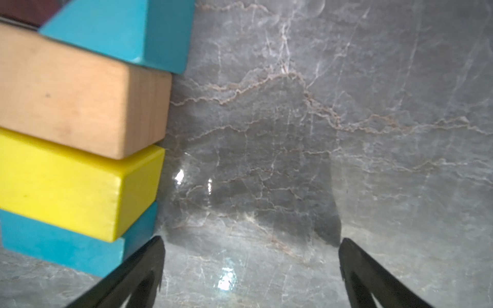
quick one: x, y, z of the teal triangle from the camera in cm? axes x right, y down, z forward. (-3.1, -3.1, 4.8)
